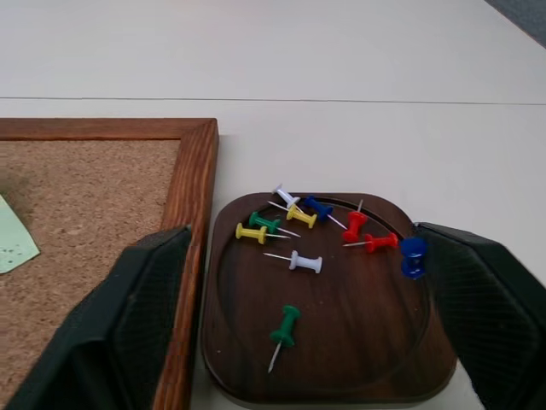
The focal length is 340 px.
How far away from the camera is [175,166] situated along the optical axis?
17.4 cm

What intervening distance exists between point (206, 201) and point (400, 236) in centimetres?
9.5

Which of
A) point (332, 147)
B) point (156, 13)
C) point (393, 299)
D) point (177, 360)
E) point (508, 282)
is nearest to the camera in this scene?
point (508, 282)

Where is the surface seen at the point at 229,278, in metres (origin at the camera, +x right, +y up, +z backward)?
(-0.016, -0.031, -0.140)

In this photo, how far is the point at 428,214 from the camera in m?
0.180

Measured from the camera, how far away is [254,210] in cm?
16.2

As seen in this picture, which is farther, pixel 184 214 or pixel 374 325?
pixel 184 214

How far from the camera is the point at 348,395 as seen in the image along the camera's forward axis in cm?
11.4

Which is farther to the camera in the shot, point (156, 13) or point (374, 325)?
point (156, 13)

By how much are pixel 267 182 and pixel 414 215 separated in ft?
0.269

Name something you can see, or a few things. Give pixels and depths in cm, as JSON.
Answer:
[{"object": "tray", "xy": [333, 342], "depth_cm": 12.5}, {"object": "pushpins", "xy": [306, 262], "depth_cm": 14.7}]

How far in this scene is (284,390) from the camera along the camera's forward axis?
0.372 feet

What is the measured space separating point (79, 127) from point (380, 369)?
7.71 inches

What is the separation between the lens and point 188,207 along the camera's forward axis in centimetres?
15.6

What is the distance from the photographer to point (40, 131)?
0.189 m

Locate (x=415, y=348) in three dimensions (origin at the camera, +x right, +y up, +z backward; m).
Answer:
(0.056, -0.054, -0.126)

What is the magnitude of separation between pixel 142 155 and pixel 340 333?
13.5cm

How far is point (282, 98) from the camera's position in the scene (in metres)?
0.246
